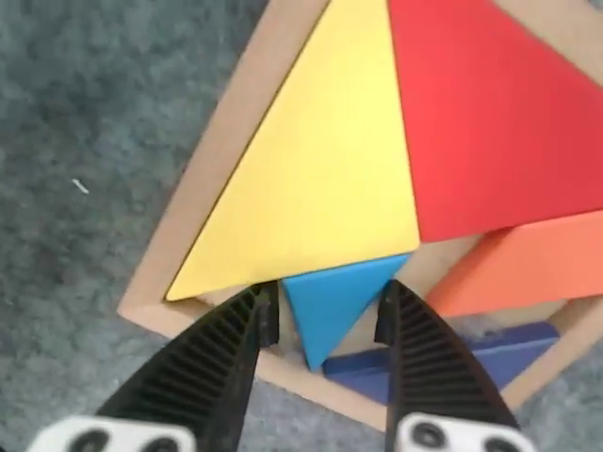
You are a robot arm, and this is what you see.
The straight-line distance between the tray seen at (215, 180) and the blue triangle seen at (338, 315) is 53 mm.
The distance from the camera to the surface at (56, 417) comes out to 157 mm.
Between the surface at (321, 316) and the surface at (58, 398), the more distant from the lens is the surface at (58, 398).
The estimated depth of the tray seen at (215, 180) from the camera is 106 mm.
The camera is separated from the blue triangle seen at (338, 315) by 125 mm.
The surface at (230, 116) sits 99 mm from the camera.
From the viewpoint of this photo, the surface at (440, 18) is 90 mm away.
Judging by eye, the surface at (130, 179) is 114 mm from the camera.
